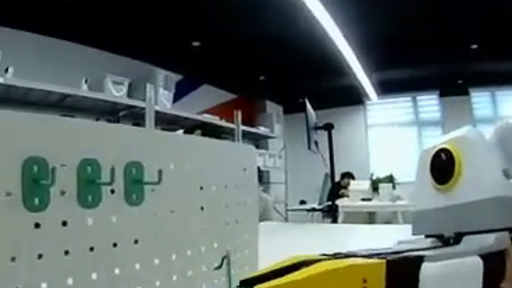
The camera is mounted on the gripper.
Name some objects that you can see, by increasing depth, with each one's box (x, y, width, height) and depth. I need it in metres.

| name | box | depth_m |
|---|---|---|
| green hook | [21, 156, 35, 57] | 0.204 |
| green hook | [77, 157, 38, 52] | 0.245 |
| green hook | [124, 160, 39, 47] | 0.285 |
| black monitor | [303, 99, 16, 54] | 2.084 |
| white desk | [337, 199, 75, 26] | 3.182 |

